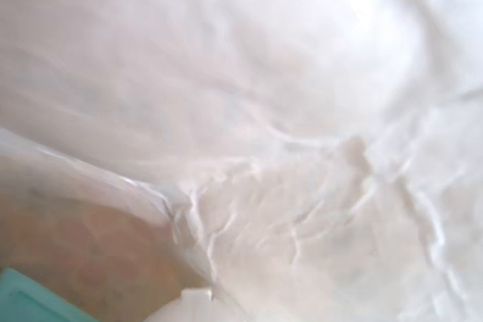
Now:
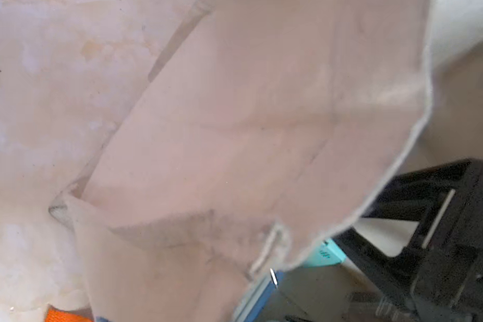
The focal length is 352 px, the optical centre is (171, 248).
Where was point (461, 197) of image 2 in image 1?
moved
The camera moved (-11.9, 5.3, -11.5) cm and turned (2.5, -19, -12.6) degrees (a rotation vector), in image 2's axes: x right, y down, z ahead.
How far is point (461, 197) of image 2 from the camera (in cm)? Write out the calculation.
In image 1: it moved, so can't triangulate
Depth ~ 14.3 cm
